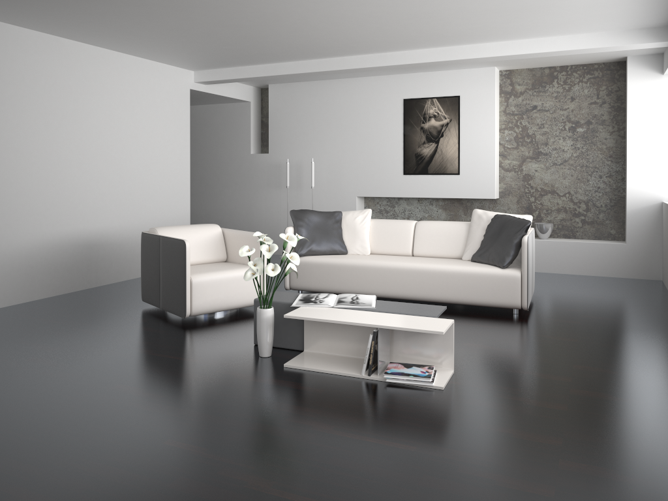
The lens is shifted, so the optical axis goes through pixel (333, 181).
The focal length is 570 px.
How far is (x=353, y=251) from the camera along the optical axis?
18.7ft

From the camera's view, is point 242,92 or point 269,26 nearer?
point 269,26

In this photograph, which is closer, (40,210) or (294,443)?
(294,443)

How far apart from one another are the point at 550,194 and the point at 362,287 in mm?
3154

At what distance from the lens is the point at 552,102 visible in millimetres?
7066

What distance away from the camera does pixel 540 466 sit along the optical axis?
7.50 feet

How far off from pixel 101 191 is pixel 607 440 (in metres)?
5.16

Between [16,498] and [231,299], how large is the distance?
264cm

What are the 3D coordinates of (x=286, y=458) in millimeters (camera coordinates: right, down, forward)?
(-196, 1132, 2349)

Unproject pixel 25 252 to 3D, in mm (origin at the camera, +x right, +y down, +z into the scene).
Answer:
(-2811, 644, 5239)

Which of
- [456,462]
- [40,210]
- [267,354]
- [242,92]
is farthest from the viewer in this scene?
[242,92]

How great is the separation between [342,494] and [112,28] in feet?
14.9

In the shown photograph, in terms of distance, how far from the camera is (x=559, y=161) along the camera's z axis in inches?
277

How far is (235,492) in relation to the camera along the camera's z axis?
2.09 m

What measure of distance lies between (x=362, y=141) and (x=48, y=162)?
392cm

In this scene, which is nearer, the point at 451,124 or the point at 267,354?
the point at 267,354

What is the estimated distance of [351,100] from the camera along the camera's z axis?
790 cm

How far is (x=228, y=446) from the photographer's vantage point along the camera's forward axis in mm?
2451

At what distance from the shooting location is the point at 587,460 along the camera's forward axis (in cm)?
233

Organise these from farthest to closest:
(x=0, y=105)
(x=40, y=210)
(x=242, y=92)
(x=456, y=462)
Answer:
1. (x=242, y=92)
2. (x=40, y=210)
3. (x=0, y=105)
4. (x=456, y=462)

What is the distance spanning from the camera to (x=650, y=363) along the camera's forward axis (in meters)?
3.53

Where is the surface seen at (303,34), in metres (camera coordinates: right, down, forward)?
(-0.29, -1.40, 5.46)

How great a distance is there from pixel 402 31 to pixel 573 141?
292 cm
